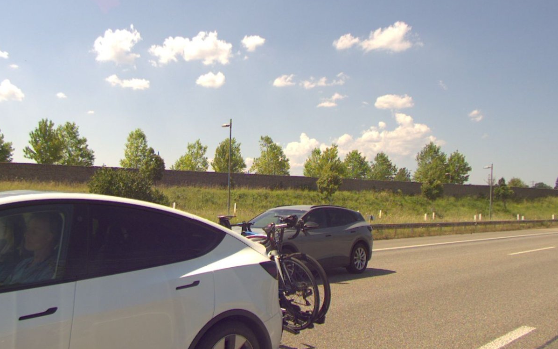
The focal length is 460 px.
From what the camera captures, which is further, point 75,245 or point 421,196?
point 421,196

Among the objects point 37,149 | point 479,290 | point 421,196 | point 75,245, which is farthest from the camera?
point 421,196

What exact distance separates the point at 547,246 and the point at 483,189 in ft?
215

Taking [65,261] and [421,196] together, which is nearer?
[65,261]

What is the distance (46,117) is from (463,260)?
130 ft

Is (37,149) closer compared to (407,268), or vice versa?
(407,268)

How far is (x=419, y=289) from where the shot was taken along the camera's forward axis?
30.0ft

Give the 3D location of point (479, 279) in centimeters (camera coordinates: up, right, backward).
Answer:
(-222, 430, -1080)

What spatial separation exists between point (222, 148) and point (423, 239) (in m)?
33.8

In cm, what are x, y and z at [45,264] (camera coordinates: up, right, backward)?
(-71, -193, -355)

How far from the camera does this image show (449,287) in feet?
31.1

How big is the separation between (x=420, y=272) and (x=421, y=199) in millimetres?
59603

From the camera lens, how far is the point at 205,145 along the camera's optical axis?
76.7 metres

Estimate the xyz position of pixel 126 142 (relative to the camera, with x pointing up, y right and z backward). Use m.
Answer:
(4.87, -23.97, -70.63)

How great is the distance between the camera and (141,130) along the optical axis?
230 ft

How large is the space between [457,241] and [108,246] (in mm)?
22393

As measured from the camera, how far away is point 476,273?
11739 millimetres

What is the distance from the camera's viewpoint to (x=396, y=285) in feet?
31.2

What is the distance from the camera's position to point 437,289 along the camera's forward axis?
9113 mm

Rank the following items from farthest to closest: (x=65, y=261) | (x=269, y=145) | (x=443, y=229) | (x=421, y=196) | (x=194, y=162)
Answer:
(x=194, y=162)
(x=421, y=196)
(x=269, y=145)
(x=443, y=229)
(x=65, y=261)

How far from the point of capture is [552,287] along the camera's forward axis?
9842 millimetres

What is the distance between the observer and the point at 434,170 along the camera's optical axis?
220 ft

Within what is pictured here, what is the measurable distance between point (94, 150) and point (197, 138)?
1796cm
